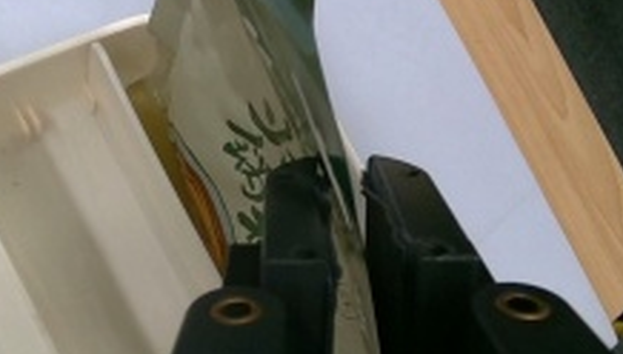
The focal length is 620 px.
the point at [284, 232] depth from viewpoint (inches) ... 3.3
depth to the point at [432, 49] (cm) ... 30.5
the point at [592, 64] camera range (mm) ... 1277
